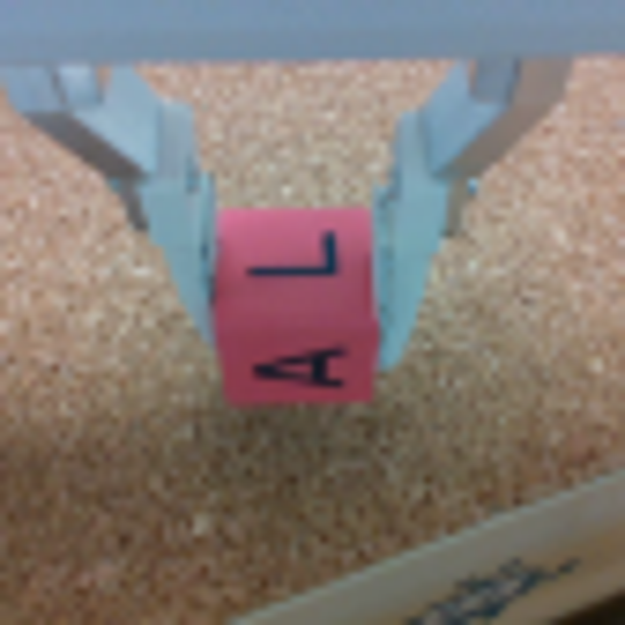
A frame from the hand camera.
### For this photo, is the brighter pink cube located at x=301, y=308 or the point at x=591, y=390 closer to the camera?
brighter pink cube located at x=301, y=308

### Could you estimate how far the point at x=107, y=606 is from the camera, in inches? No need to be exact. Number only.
7

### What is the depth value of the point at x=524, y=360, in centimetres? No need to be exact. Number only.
22

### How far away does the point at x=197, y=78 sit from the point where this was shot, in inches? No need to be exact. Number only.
11

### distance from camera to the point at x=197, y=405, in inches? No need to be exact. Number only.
8

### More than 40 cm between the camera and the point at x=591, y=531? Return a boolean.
False

